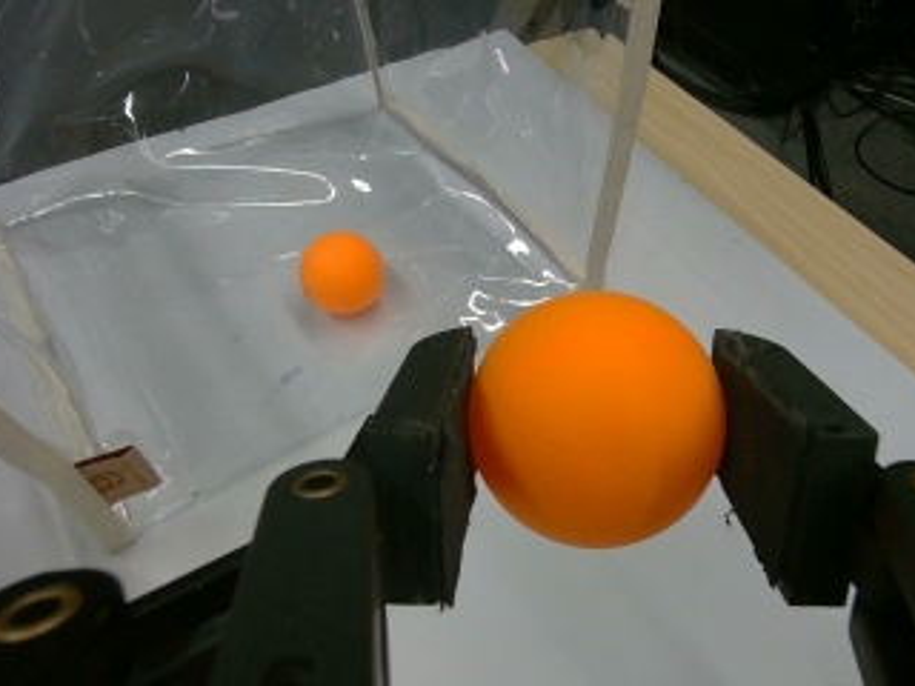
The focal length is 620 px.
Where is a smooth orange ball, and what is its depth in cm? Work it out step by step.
Pixel: (344, 261)
Endpoints: (301, 272), (381, 272)
Apparent span = 381 - 301 = 80 px
Physical span: about 3.7 cm
Depth = focal length * physical span / apparent span = 620 * 3.7 / 80 = 28.7 cm
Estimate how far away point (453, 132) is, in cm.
40.0
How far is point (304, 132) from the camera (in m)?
0.39
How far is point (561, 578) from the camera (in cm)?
25.1
